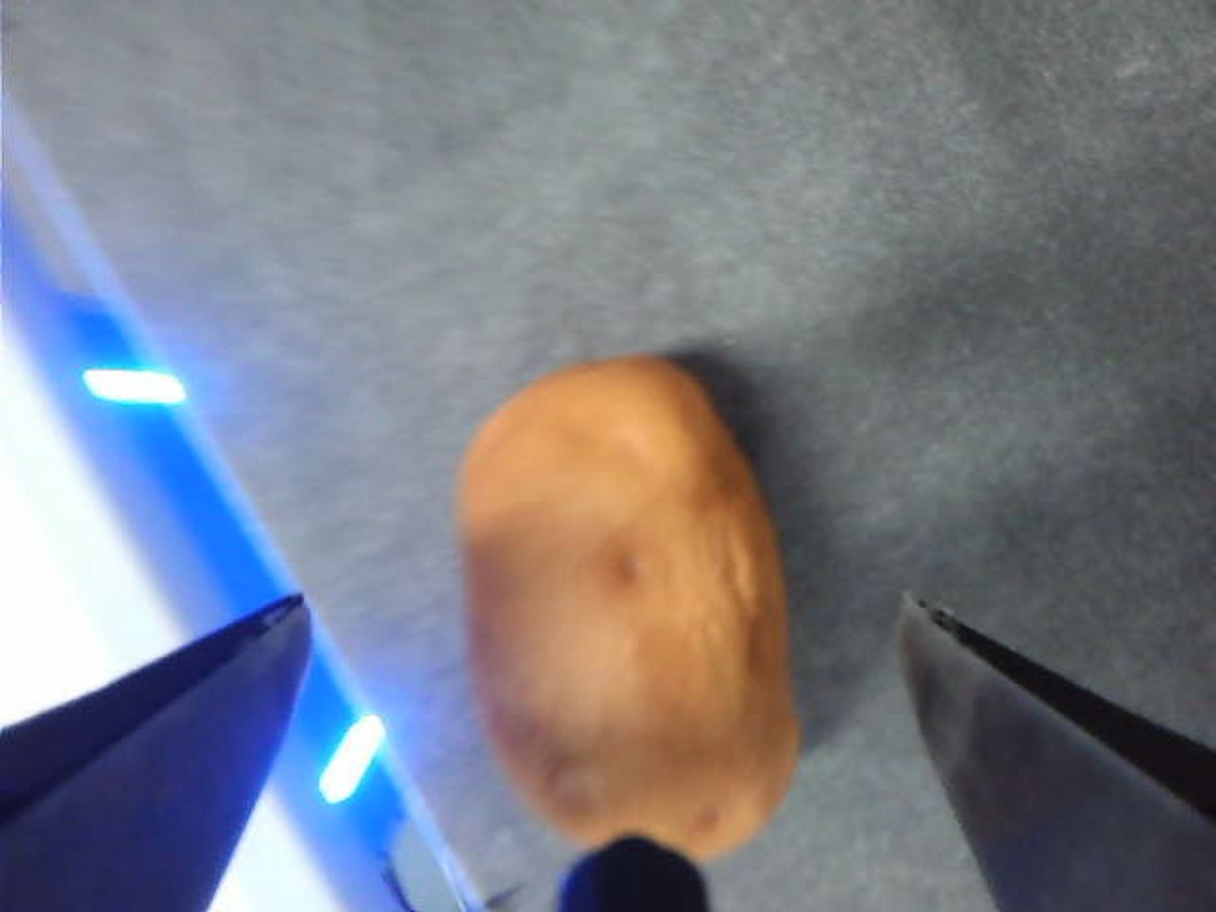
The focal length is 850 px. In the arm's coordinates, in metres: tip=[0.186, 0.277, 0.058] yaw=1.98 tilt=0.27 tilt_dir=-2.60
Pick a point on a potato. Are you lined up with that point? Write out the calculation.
Potato: at (627, 599)
Spot straight below the gripper: (623, 608)
Error right in the image ~ 0.001 m
Error up in the image ~ 0.002 m
Image right, in the arm's axes = (cos(yaw), sin(yaw)) = (cos(1.98), sin(1.98)) = (-0.398, 0.917)
Image up, in the arm's axes = (-sin(yaw), cos(yaw)) = (-0.917, -0.398)
Move = error right * image right + error up * image up = 0.001 * (-0.398, 0.917) + 0.002 * (-0.917, -0.398) = (-0.002, 0.000) m
Target = tip + move = (0.186, 0.277) + (-0.002, 0.000) = (0.184, 0.277) m
Length of the move = sqrt((-0.002)**2 + 0.000**2) = 0.002 m
Lined up (within 0.02 m)? 0.002 < 0.02, so yes
